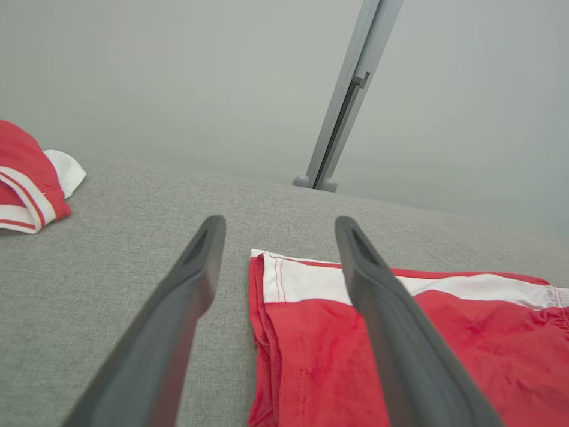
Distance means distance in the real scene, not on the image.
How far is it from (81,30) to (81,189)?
38.5 cm

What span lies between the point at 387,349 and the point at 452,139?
0.784 metres

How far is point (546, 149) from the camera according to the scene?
74.6 centimetres

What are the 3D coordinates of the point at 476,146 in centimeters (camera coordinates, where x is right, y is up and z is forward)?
(49.3, 17.1, 72.4)

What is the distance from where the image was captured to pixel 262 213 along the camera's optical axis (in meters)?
0.337

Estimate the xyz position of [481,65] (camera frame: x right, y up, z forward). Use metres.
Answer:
(0.430, 0.323, 0.607)

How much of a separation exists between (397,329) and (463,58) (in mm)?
733

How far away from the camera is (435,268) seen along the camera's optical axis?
320 millimetres

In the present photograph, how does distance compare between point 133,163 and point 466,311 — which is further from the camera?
point 133,163

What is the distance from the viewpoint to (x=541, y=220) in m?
0.904

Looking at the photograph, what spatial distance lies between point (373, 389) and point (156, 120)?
0.612 m

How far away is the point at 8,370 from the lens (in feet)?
0.526

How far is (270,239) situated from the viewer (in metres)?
0.298

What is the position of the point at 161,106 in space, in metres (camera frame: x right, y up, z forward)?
(-0.249, 0.217, 0.589)

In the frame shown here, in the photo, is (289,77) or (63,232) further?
(289,77)

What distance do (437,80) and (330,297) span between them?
0.605 metres

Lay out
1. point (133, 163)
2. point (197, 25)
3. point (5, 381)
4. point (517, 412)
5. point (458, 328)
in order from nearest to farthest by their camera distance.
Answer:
point (5, 381), point (517, 412), point (458, 328), point (133, 163), point (197, 25)

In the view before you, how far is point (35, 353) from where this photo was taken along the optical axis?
170 mm

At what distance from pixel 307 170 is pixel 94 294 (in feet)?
1.857

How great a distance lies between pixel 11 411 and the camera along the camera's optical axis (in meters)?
0.147

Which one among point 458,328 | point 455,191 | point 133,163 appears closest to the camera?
point 458,328

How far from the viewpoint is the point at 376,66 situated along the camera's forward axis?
0.594 metres

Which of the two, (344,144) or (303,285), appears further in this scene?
(344,144)
